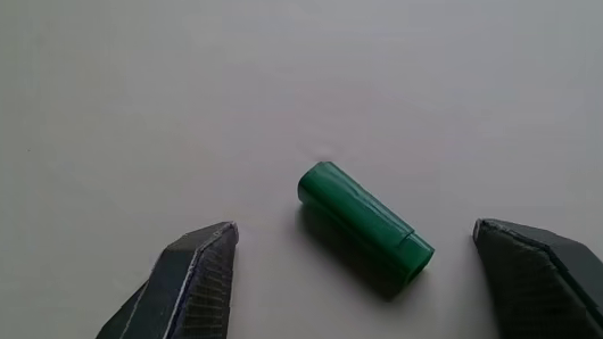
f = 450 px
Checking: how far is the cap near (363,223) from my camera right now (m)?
0.093 m
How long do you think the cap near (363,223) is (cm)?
3.2 cm
